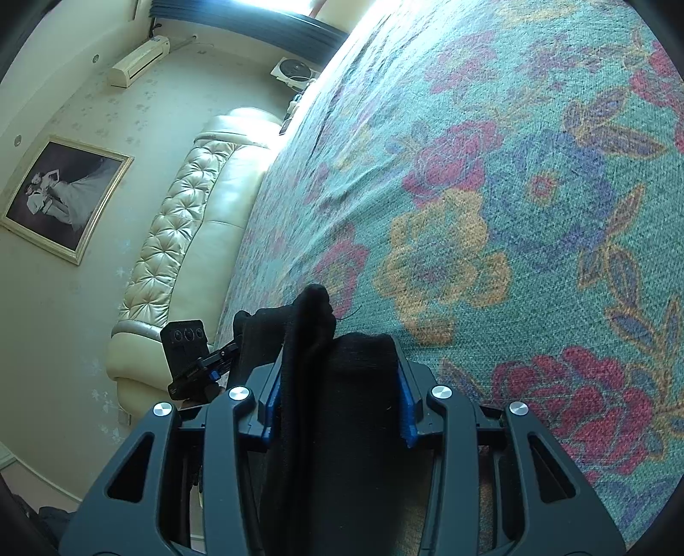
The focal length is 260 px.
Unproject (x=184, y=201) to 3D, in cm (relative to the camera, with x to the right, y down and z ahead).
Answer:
(-90.4, -42.8, 124.3)

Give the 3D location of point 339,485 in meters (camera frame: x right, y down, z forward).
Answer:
(-0.001, 0.067, 0.066)

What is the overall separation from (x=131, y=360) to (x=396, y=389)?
1307 millimetres

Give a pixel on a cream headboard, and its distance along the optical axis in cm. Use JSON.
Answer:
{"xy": [188, 240], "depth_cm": 117.7}

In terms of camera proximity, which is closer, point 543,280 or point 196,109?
point 543,280

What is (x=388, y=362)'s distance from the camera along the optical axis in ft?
0.321

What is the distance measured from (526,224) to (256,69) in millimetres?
3148

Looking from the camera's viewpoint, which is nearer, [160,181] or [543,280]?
[543,280]

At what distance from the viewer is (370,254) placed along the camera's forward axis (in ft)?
0.560

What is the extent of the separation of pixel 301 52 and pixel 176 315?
9.040 feet

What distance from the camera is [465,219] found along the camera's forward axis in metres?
0.106

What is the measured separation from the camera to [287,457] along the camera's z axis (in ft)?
0.236

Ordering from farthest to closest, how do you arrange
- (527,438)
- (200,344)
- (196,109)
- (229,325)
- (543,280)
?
(196,109) > (229,325) > (200,344) > (543,280) > (527,438)

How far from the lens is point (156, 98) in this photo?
147.7cm

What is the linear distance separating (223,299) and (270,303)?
870 millimetres

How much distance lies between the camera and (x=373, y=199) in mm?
182

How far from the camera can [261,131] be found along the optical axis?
4.893ft

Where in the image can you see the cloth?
(342, 385)

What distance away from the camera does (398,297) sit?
0.135 metres
